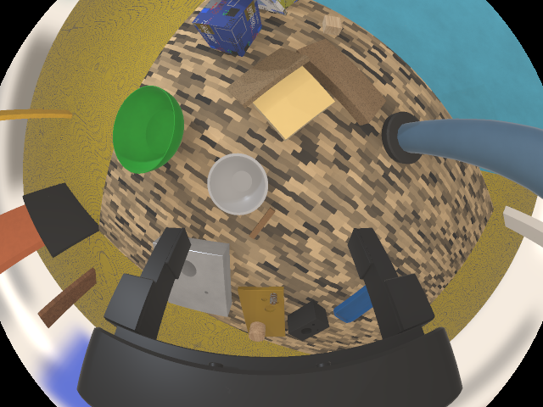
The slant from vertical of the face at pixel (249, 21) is 0°.
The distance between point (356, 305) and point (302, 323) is 138 mm.
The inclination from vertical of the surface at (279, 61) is 52°.
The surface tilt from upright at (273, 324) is 90°.
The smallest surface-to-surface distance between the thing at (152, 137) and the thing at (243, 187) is 62 mm.
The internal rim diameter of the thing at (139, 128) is 132 mm.
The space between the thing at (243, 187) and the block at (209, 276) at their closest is 71 mm.
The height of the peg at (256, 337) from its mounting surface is 35 mm.
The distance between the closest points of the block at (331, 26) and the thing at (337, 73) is 11 mm.
